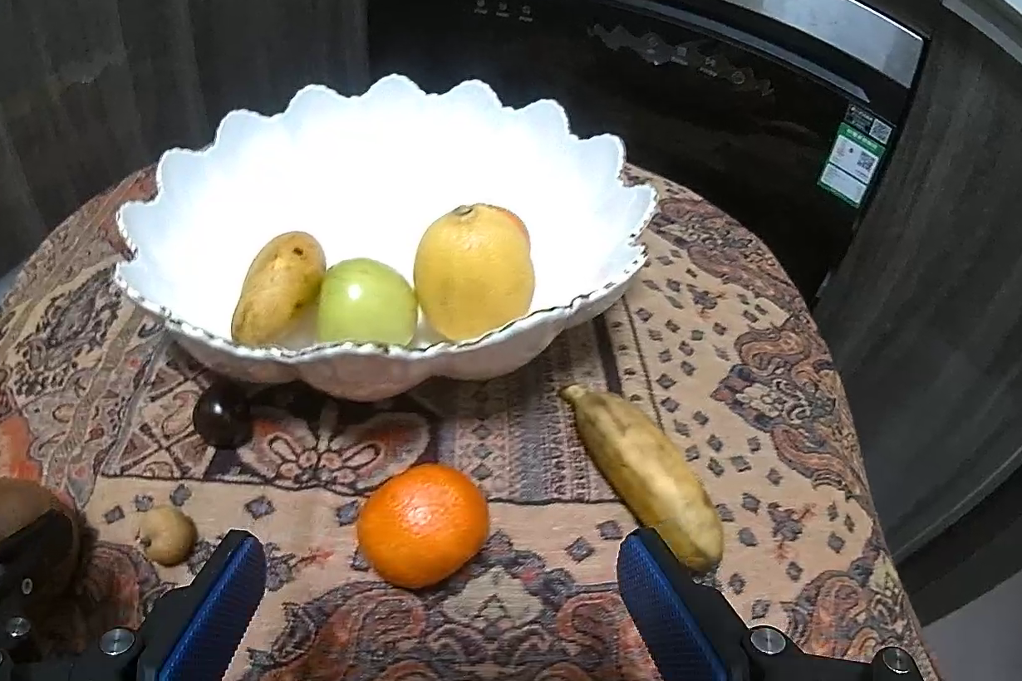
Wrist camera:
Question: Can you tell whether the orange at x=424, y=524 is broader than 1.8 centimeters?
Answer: yes

